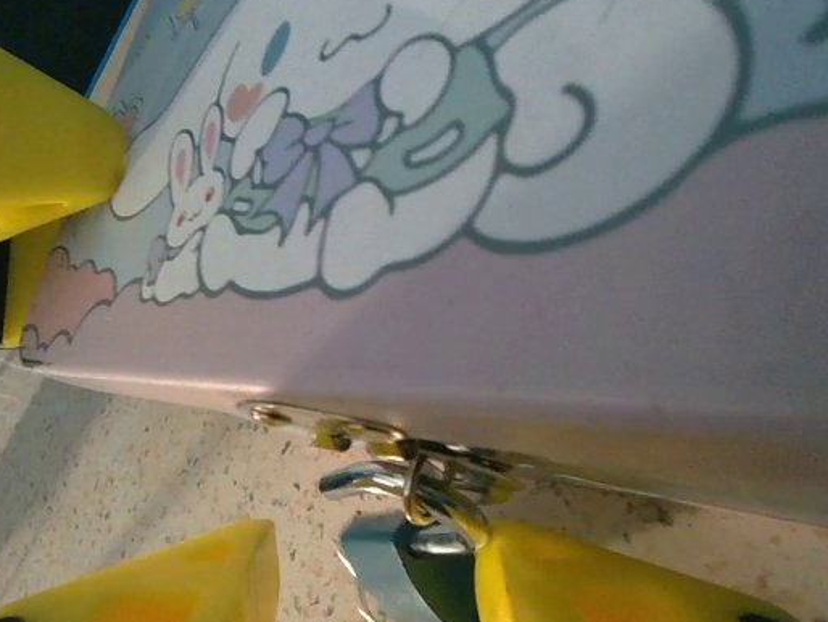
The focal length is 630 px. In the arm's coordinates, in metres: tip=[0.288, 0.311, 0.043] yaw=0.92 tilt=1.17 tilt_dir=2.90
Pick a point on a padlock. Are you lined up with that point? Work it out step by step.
Padlock: pixel (395, 582)
Spot straight below the gripper: (408, 558)
Error right in the image ≈ -0.006 m
Error up in the image ≈ -0.002 m
Image right, in the arm's axes = (cos(yaw), sin(yaw)) = (cos(0.92), sin(0.92)) = (0.606, 0.796)
Image up, in the arm's axes = (-sin(yaw), cos(yaw)) = (-0.796, 0.606)
Move = error right × image right + error up × image up = -0.006 × (0.606, 0.796) + (-0.002) × (-0.796, 0.606) = (-0.002, -0.006) m
Goal = tip + move = (0.288, 0.311) + (-0.002, -0.006) = (0.286, 0.305) m
Length of the move = √((-0.002)² + (-0.006)²) = 0.006 m
Lined up (within 0.02 m)? 0.006 < 0.02, so yes
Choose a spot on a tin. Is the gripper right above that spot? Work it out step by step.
Tin: pixel (574, 247)
Spot straight below the gripper: (408, 558)
Error right in the image ≈ 0.055 m
Error up in the image ≈ 0.003 m
Image right, in the arm's axes = (cos(yaw), sin(yaw)) = (cos(0.92), sin(0.92)) = (0.606, 0.796)
Image up, in the arm's axes = (-sin(yaw), cos(yaw)) = (-0.796, 0.606)
Move = error right × image right + error up × image up = 0.055 × (0.606, 0.796) + 0.003 × (-0.796, 0.606) = (0.031, 0.046) m
Goal = tip + move = (0.288, 0.311) + (0.031, 0.046) = (0.319, 0.357) m
Length of the move = √(0.031² + 0.046²) = 0.055 m
Lined up (within 0.02 m)? 0.055 ≥ 0.02, so no
